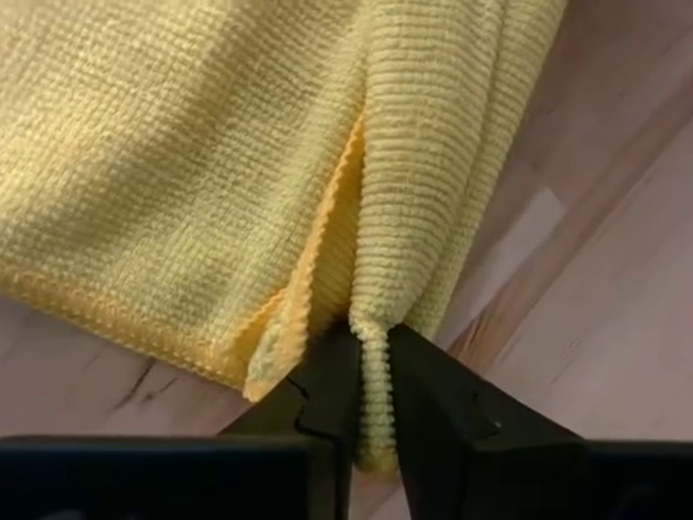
depth at pixel [439, 319] (centimetres): 11.0
camera-to-pixel [165, 221] distance (centimetres): 10.0
foreground pick, pixel [582, 106] vs pixel [7, 187]: pixel [7, 187]
pixel [192, 266] distance from lens (centimetres): 10.1
further back: pixel [451, 494] or pixel [511, 272]: pixel [511, 272]
Euclidean distance pixel [511, 272] to pixel [582, 106] (centimetres): 4.7
